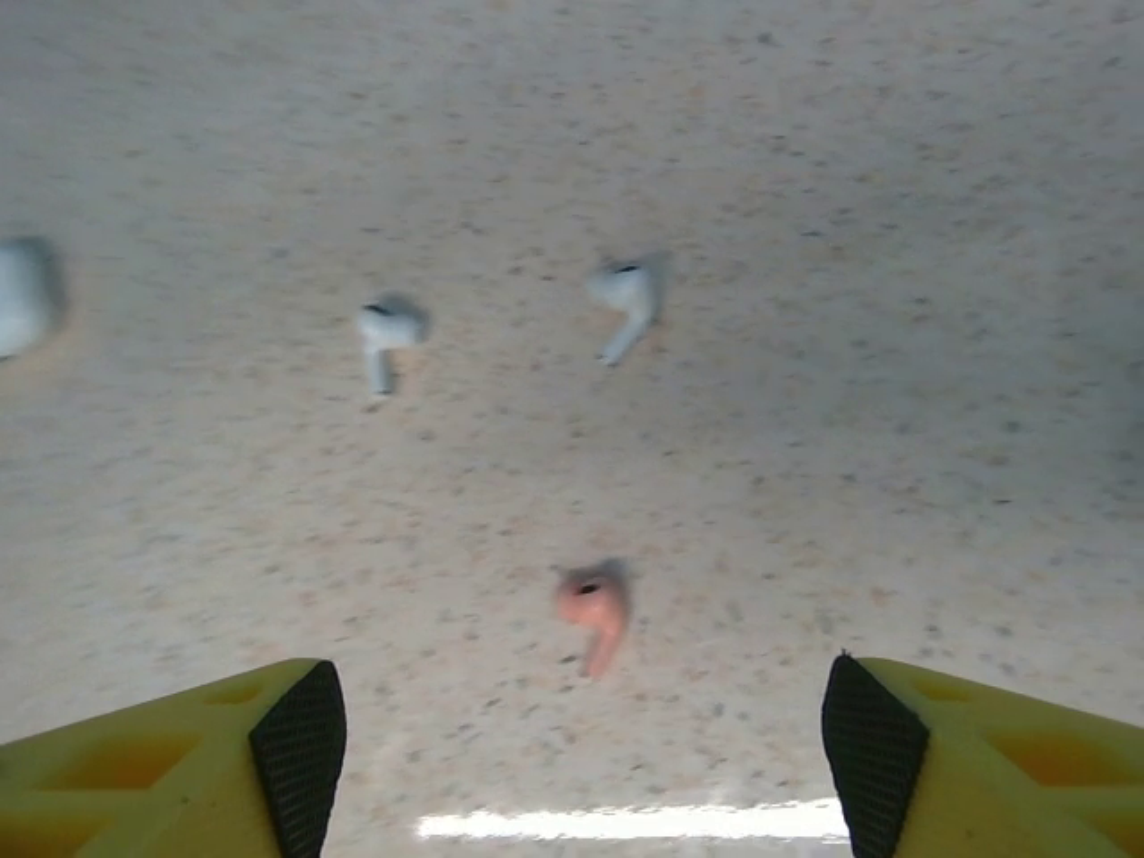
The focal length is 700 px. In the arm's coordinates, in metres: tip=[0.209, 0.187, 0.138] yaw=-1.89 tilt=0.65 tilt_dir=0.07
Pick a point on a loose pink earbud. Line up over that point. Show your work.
Loose pink earbud: pixel (590, 617)
Where the gripper would land: (698, 604)
Offset right in the picture ≈ -0.030 m
Offset up in the picture ≈ -0.004 m
Picture right, in the arm's axes = (cos(yaw), sin(yaw)) = (cos(-1.89), sin(-1.89)) = (-0.314, -0.949)
Picture up, in the arm's axes = (-sin(yaw), cos(yaw)) = (0.949, -0.314)
Move = offset right × picture right + offset up × picture up = -0.030 × (-0.314, -0.949) + (-0.004) × (0.949, -0.314) = (0.006, 0.030) m
New position = tip + move = (0.209, 0.187) + (0.006, 0.030) = (0.215, 0.217) m
Length of the move = √(0.006² + 0.030²) = 0.031 m
Lined up to begin with (within 0.02 m)? 0.031 ≥ 0.02, so no
